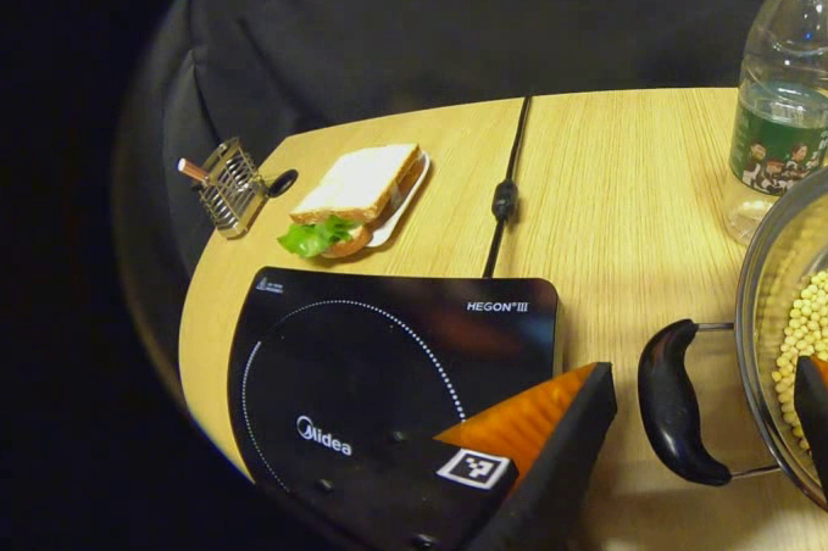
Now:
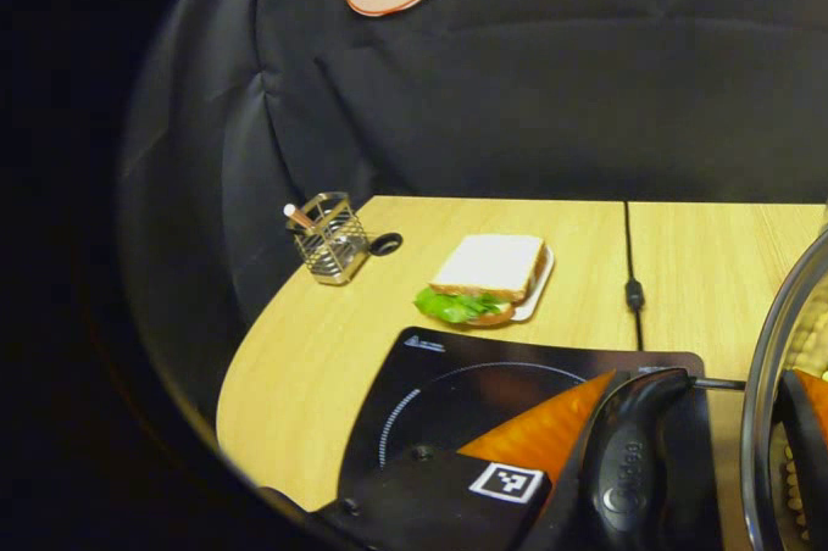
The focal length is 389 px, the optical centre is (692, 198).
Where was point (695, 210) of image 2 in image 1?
[610, 110]
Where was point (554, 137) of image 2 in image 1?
[450, 41]
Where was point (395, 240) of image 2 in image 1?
[292, 178]
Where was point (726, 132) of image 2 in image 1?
[643, 16]
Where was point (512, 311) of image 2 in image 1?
[368, 236]
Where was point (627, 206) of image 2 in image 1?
[529, 101]
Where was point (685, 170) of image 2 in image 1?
[598, 64]
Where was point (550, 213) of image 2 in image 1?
[443, 121]
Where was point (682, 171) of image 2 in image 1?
[594, 66]
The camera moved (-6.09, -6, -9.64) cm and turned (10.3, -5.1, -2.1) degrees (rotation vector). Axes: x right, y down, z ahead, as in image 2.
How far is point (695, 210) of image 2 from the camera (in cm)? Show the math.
In image 1: (610, 110)
Lens distortion: too large to triangulate
Estimated depth: about 57.6 cm
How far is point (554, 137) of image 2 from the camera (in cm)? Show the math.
In image 1: (450, 41)
Lens distortion: too large to triangulate
Estimated depth: about 55.1 cm
